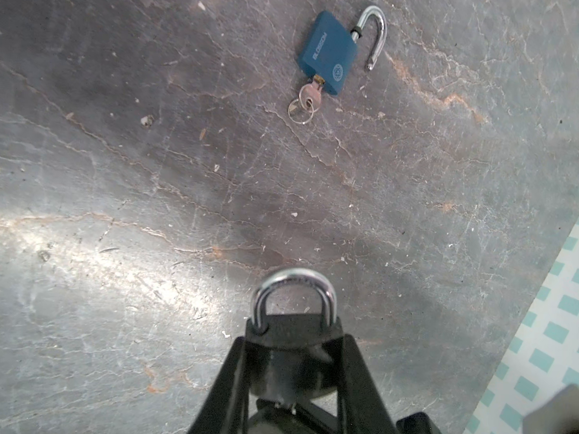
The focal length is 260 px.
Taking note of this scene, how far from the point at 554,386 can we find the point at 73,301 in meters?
0.76

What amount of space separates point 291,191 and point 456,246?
264 mm

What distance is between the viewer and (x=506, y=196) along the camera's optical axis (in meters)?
0.38

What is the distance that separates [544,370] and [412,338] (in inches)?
15.96

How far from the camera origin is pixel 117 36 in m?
0.13

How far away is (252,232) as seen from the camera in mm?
198

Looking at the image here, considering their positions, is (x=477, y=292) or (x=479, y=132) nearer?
(x=479, y=132)

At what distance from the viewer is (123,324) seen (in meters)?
0.17

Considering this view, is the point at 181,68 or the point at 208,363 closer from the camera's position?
the point at 181,68

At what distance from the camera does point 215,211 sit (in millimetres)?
180

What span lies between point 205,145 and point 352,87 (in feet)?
0.41

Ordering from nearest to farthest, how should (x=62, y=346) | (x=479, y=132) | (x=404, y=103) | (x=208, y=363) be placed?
(x=62, y=346) < (x=208, y=363) < (x=404, y=103) < (x=479, y=132)

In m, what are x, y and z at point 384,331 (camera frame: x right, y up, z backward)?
(0.113, -0.125, -0.316)

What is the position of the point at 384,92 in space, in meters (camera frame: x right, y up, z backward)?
(0.082, 0.101, -0.222)

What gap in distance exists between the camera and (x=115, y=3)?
0.13 meters

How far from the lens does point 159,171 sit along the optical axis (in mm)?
157

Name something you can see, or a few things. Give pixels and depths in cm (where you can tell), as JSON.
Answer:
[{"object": "shackle", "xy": [293, 291]}, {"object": "black padlock", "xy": [293, 330], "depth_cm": 8.9}]

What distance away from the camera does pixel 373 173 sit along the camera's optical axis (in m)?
0.24
